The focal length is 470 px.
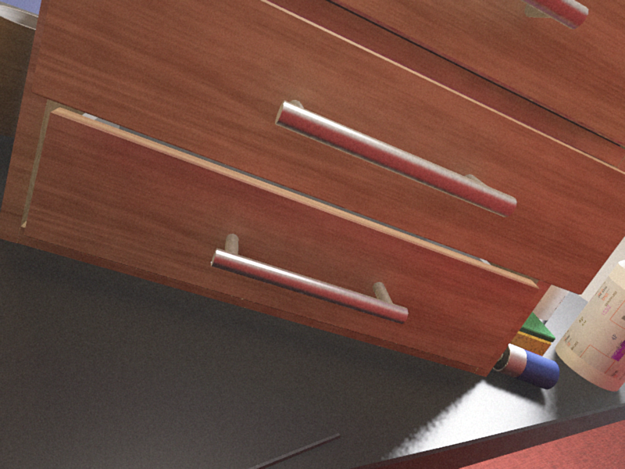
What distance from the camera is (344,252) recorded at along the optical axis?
315 mm

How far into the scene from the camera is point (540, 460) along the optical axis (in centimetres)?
199.5

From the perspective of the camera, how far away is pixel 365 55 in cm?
23.1

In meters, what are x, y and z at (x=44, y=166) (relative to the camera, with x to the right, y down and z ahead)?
(-0.151, -0.038, 0.267)

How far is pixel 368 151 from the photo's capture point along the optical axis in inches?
8.46

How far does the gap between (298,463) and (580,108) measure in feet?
0.863

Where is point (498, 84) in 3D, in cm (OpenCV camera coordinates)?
(11.3, -9.1, 28.7)

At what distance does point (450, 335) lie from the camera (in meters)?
0.357

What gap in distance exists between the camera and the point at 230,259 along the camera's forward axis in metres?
0.269

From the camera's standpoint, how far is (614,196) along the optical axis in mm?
283

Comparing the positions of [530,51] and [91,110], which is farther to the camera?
[530,51]

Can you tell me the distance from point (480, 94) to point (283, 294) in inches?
7.06

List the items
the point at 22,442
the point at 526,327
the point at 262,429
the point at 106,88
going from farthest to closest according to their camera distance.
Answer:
the point at 526,327 > the point at 262,429 > the point at 106,88 > the point at 22,442

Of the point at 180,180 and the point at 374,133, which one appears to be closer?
the point at 374,133

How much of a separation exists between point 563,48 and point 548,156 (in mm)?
66

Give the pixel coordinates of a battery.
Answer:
(528,367)

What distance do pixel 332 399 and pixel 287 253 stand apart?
9.5 centimetres

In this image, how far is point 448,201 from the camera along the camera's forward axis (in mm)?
271
